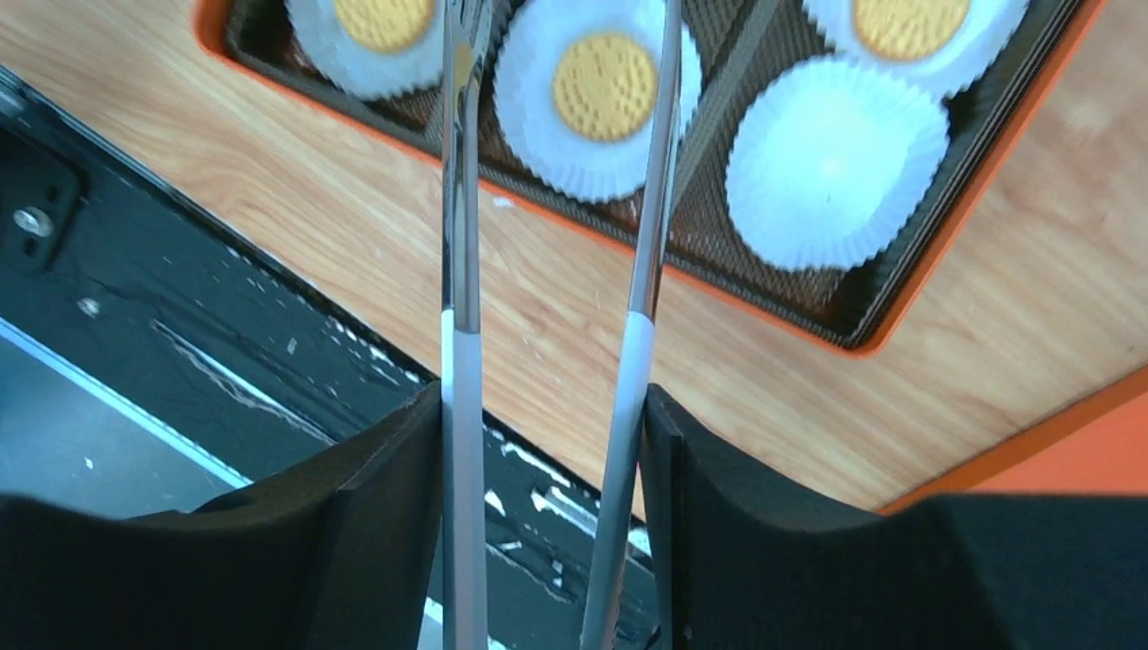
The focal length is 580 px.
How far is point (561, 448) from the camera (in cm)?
32.9
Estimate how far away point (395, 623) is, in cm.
9.8
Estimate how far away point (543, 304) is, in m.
0.31
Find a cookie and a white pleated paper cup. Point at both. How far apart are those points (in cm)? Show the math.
Cookie: pixel (604, 88), depth ≈ 26.8 cm
White pleated paper cup: pixel (838, 149), depth ≈ 27.1 cm
Offset across the image ≈ 11.3 cm
Depth offset = 27.1 − 26.8 = 0.3 cm
Straight-line distance = √(offset across the image² + depth offset²) = √(11.3² + 0.3²) = 11.3 cm
